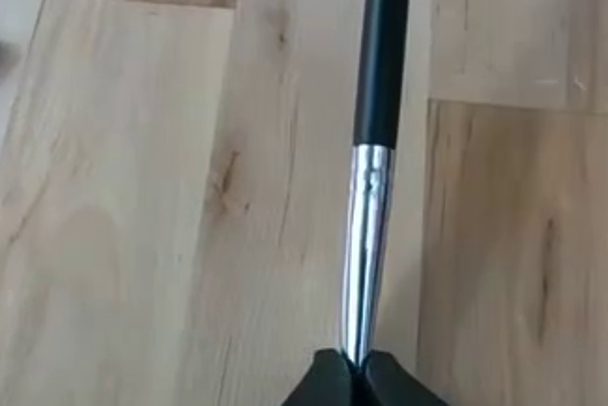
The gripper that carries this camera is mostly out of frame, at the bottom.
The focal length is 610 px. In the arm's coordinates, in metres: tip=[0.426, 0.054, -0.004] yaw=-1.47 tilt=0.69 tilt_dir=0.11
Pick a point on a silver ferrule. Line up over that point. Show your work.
Silver ferrule: pixel (358, 324)
Spot straight below the gripper: (363, 386)
Error right in the image ≈ -0.003 m
Error up in the image ≈ 0.004 m
Image right, in the arm's axes = (cos(yaw), sin(yaw)) = (cos(-1.47), sin(-1.47)) = (0.101, -0.995)
Image up, in the arm's axes = (-sin(yaw), cos(yaw)) = (0.995, 0.101)
Move = error right × image right + error up × image up = -0.003 × (0.101, -0.995) + 0.004 × (0.995, 0.101) = (0.004, 0.003) m
New position = tip + move = (0.426, 0.054) + (0.004, 0.003) = (0.430, 0.057) m
Length of the move = √(0.004² + 0.003²) = 0.005 m
Lined up to begin with (within 0.02 m)? 0.005 < 0.02, so yes
